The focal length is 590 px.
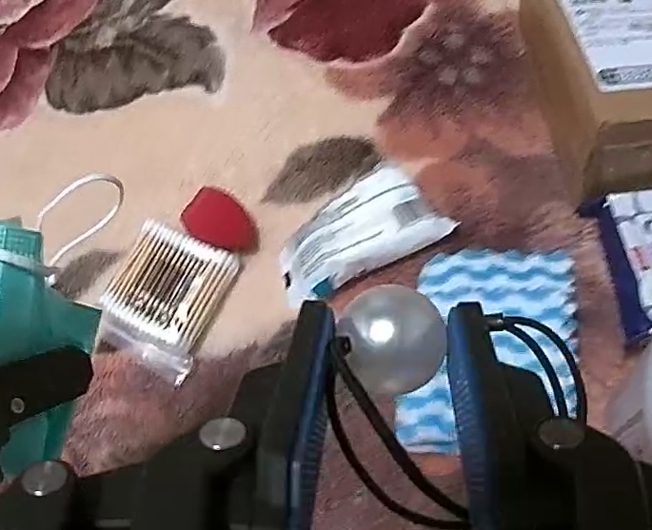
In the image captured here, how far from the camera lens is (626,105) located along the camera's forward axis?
0.272m

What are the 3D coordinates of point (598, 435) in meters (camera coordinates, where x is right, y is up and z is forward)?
(0.039, -0.026, 0.077)

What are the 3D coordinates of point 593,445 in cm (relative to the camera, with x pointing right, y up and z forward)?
(3.7, -2.7, 7.5)

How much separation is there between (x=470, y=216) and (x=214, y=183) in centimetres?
18.6

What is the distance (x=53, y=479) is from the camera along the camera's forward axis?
0.075m

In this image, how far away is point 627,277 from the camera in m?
0.288

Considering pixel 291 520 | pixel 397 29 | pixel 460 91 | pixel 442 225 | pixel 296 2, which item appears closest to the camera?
pixel 291 520

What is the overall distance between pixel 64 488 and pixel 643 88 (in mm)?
317

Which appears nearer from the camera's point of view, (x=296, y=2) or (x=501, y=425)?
(x=501, y=425)

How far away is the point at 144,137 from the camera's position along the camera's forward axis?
47.1 centimetres

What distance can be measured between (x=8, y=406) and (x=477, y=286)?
22.4cm

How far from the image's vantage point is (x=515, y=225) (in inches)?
12.92

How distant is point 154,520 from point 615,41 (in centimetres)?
34.0

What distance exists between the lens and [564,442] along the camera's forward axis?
77 millimetres

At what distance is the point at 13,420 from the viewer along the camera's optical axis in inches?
6.27

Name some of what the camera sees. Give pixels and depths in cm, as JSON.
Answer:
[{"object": "box", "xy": [626, 52], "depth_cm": 29.0}, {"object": "wipes packet", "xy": [365, 233], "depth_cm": 32.9}, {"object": "cotton swabs", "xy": [169, 285], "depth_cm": 36.6}, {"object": "cloth", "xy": [503, 276], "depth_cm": 29.7}, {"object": "flowered blanket", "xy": [31, 71], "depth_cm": 63.4}, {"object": "pearl bead", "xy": [393, 340], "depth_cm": 12.0}]

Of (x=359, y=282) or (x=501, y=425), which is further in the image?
(x=359, y=282)

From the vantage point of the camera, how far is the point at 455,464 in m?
0.276
